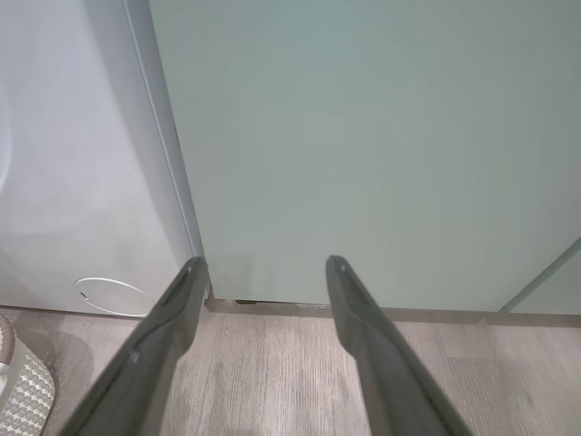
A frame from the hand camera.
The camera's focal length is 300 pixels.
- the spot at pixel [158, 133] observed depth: 24.7cm
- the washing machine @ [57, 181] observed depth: 25.7cm
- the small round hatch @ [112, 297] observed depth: 40.8cm
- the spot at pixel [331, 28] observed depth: 19.6cm
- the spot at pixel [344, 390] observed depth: 43.6cm
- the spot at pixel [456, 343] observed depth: 50.9cm
